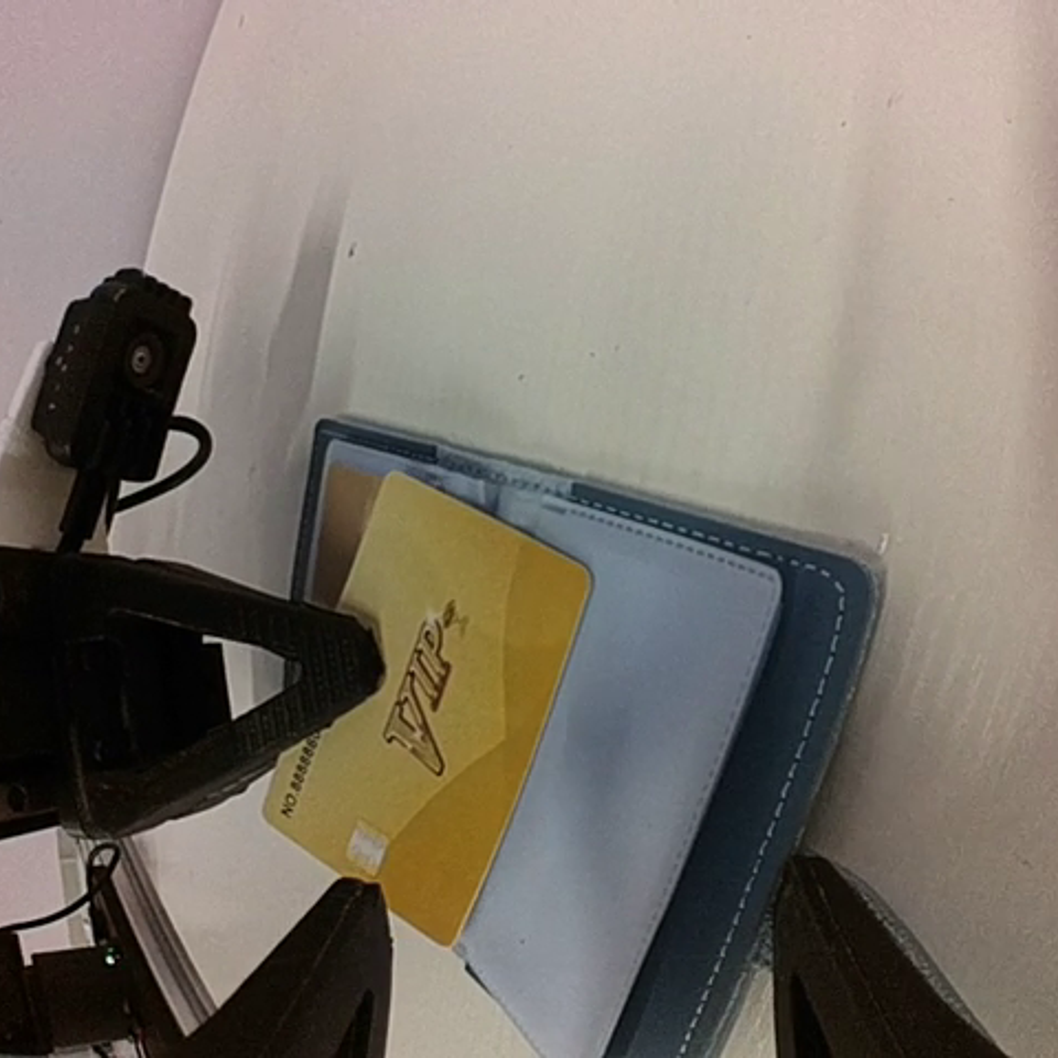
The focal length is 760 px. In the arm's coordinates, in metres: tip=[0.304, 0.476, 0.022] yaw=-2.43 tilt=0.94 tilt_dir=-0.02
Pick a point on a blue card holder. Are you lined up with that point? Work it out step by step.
Blue card holder: at (679, 1003)
Going straight down, the gripper lands at: (633, 889)
Error right in the picture ≈ 0.008 m
Error up in the picture ≈ -0.018 m
Picture right, in the arm's axes = (cos(yaw), sin(yaw)) = (cos(-2.43), sin(-2.43)) = (-0.757, -0.653)
Picture up, in the arm's axes = (-sin(yaw), cos(yaw)) = (0.653, -0.757)
Move = error right × picture right + error up × picture up = 0.008 × (-0.757, -0.653) + (-0.018) × (0.653, -0.757) = (-0.018, 0.008) m
Goal = tip + move = (0.304, 0.476) + (-0.018, 0.008) = (0.286, 0.484) m
Length of the move = √((-0.018)² + 0.008²) = 0.01970 m
Lined up (within 0.02 m)? 0.01970 < 0.02, so yes
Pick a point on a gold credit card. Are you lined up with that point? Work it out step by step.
Gold credit card: at (400, 794)
Going straight down, the gripper lands at: (633, 889)
Error right in the picture ≈ -0.059 m
Error up in the picture ≈ 0.005 m
Picture right, in the arm's axes = (cos(yaw), sin(yaw)) = (cos(-2.43), sin(-2.43)) = (-0.757, -0.653)
Picture up, in the arm's axes = (-sin(yaw), cos(yaw)) = (0.653, -0.757)
Move = error right × picture right + error up × picture up = -0.059 × (-0.757, -0.653) + 0.005 × (0.653, -0.757) = (0.048, 0.035) m
Goal = tip + move = (0.304, 0.476) + (0.048, 0.035) = (0.352, 0.511) m
Length of the move = √(0.048² + 0.035²) = 0.059 m
Lined up (within 0.02 m)? 0.059 ≥ 0.02, so no
